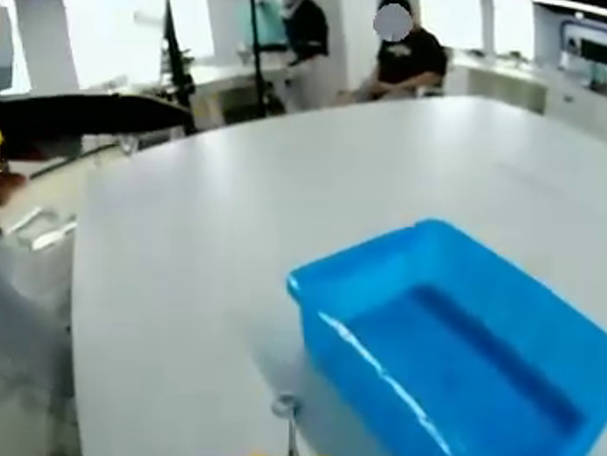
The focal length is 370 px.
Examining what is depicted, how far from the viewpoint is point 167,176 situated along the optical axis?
521 mm

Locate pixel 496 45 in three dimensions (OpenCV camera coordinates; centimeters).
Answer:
(304.2, -300.1, 469.7)

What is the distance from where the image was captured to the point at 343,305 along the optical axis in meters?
0.224

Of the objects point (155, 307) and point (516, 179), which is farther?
point (516, 179)

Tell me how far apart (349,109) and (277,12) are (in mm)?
1193

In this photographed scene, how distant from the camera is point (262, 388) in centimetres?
19.4

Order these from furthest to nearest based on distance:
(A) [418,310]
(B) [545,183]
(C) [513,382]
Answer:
(B) [545,183], (A) [418,310], (C) [513,382]

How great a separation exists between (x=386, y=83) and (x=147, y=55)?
1.710 metres

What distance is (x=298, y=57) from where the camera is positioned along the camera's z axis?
216.2 cm

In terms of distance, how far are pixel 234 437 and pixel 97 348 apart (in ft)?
0.430

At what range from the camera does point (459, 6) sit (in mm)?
4288

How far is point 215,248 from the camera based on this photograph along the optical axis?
32.9cm

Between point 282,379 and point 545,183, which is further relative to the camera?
point 545,183

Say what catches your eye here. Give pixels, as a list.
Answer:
- tweezers (289, 441)

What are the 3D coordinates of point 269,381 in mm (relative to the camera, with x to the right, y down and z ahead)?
(-20, 89, 199)

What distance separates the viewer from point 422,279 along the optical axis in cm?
25.4

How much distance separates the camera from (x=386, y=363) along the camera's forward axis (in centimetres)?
20.1

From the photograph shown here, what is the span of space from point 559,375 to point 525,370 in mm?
24
